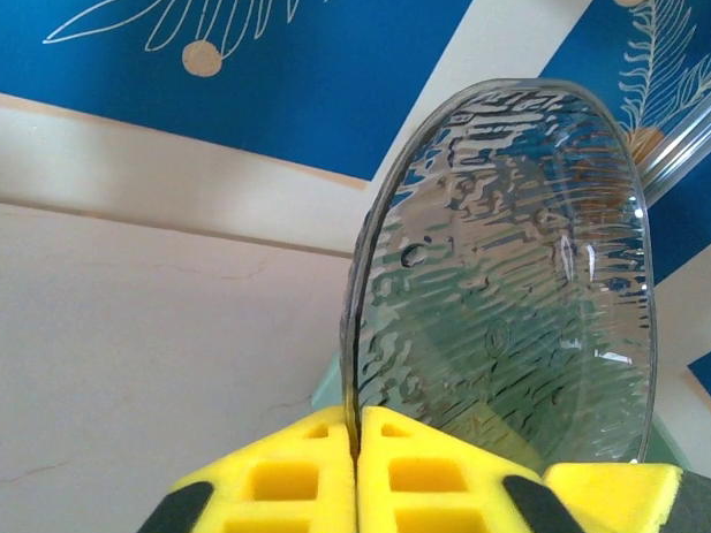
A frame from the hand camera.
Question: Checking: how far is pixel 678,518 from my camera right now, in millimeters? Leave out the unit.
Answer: 123

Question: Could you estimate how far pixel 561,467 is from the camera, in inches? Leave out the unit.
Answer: 6.2

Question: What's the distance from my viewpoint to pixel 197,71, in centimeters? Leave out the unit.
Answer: 43.2

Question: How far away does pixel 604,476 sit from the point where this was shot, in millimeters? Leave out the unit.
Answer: 143

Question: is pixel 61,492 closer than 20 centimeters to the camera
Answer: nope

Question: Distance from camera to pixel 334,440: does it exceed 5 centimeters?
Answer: yep

